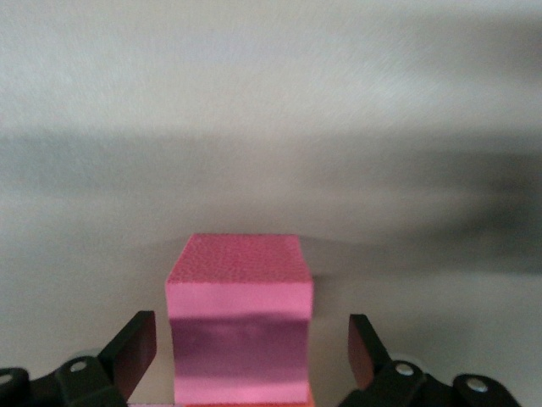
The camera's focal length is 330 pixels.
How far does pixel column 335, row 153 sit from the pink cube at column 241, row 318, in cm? 9.7 cm
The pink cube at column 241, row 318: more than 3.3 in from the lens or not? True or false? true
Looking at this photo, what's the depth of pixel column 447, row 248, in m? 0.191 m
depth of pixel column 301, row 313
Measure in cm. 13.1 cm
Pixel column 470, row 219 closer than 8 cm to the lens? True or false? false
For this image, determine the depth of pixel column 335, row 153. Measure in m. 0.175 m
